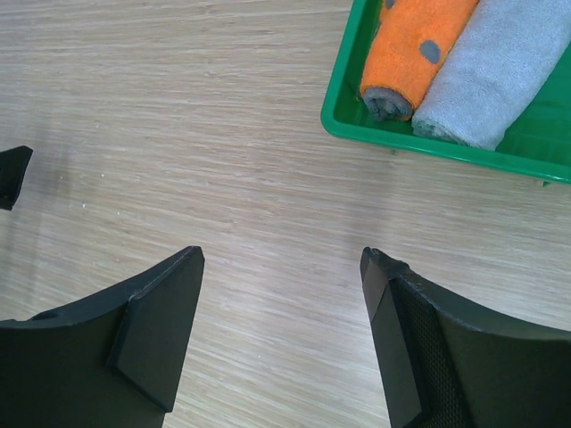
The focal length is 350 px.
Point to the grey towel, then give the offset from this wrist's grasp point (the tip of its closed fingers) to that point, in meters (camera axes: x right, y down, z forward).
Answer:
(495, 75), offset (0.159, -0.121, 0.109)

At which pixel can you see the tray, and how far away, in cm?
(428, 147), 26.7 cm

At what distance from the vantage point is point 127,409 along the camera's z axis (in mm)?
83

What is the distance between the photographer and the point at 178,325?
11.9 cm

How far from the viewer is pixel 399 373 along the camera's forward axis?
0.104 metres

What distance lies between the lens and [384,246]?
1.099ft

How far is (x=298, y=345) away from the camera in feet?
1.180

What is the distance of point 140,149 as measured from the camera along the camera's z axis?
0.452 metres

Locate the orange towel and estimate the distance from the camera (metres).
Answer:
(412, 55), 0.278 metres

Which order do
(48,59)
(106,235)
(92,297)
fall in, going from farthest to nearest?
(48,59)
(106,235)
(92,297)

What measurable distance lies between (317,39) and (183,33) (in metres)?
0.180

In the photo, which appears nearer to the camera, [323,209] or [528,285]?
[528,285]

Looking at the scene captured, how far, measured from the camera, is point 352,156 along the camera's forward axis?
35.1 centimetres

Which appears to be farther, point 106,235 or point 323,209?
point 106,235

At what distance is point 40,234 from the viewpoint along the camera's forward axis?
1.678 ft

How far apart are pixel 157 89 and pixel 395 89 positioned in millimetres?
312

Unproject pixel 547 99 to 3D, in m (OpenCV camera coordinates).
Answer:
(0.219, -0.096, 0.291)

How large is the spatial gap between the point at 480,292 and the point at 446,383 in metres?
0.269

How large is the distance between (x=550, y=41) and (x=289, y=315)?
31.7 centimetres

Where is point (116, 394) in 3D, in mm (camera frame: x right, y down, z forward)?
(-38, 40, 77)
